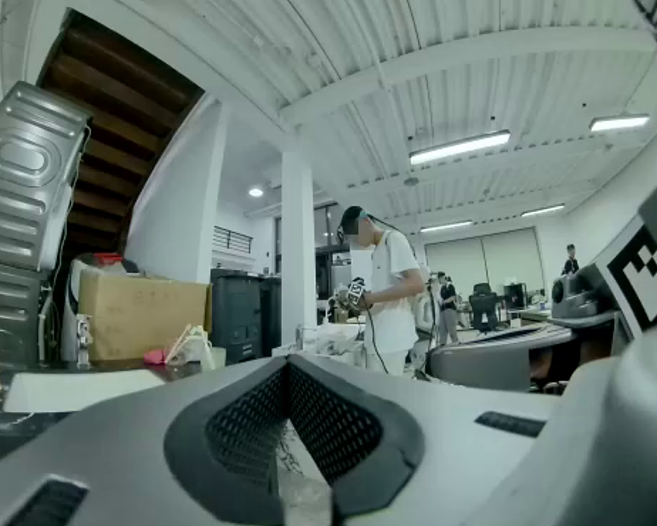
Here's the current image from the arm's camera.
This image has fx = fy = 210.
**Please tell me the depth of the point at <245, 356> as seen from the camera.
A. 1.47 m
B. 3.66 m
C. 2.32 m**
A. 1.47 m

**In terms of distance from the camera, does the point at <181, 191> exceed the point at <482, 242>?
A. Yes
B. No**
B. No

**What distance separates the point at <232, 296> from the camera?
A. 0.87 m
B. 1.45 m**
B. 1.45 m

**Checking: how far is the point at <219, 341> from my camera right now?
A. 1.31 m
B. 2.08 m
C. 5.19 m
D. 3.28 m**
A. 1.31 m

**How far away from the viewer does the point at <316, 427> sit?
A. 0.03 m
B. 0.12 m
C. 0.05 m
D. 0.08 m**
D. 0.08 m

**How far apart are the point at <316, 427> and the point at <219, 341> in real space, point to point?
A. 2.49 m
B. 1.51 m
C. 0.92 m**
B. 1.51 m

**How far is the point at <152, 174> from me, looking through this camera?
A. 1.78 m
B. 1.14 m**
A. 1.78 m

